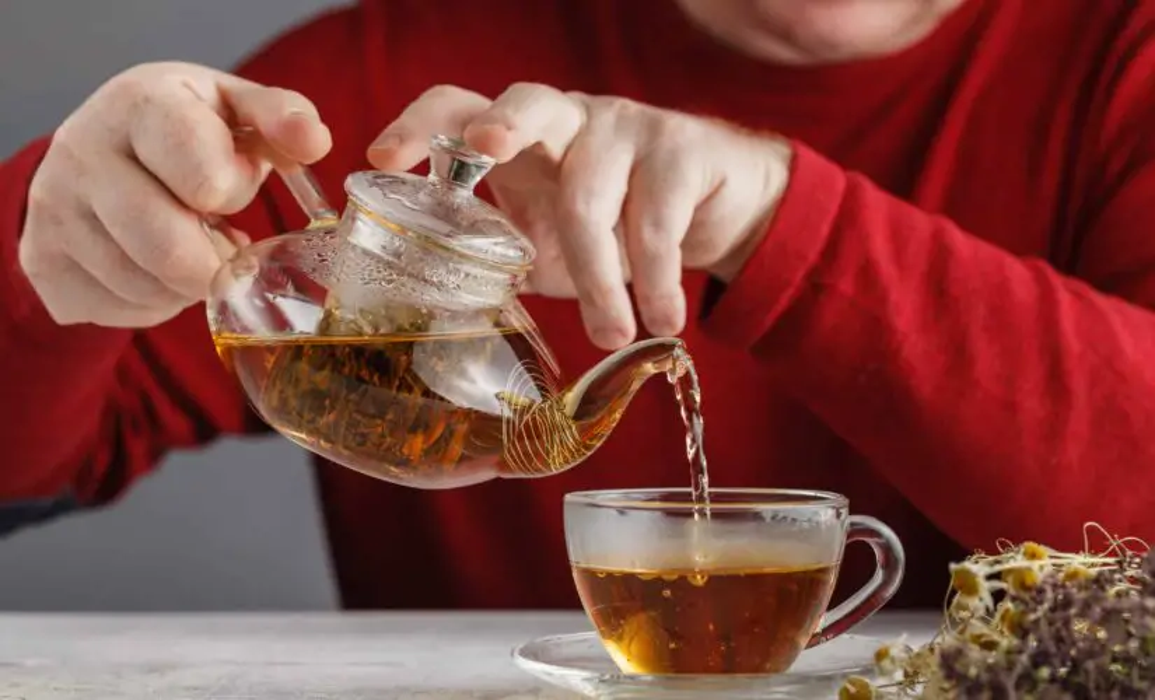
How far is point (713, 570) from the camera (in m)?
0.884
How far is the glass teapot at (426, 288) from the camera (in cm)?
89.7
